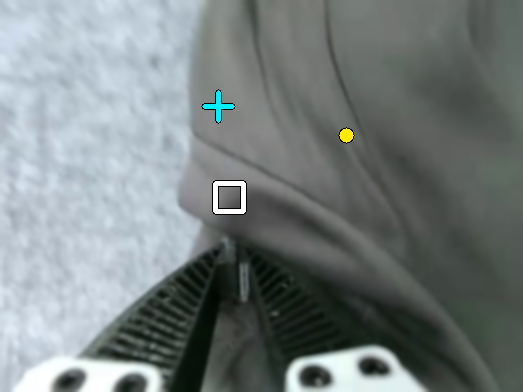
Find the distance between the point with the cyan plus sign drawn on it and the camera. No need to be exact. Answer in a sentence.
Relative to the camera, the point with the cyan plus sign drawn on it sits at a depth of 13cm.
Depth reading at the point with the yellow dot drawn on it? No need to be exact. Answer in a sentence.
The point with the yellow dot drawn on it is at a depth of 13cm.
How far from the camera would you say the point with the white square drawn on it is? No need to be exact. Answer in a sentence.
The scene depth at the point with the white square drawn on it is 13cm.
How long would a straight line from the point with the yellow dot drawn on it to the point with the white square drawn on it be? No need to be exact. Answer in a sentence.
The vector from the point with the yellow dot drawn on it to the point with the white square drawn on it has a length of 5cm.
